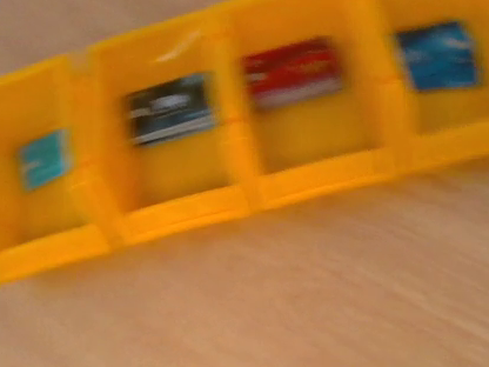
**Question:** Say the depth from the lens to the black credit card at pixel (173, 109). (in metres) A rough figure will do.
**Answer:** 0.45

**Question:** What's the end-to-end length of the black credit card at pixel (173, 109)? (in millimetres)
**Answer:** 81

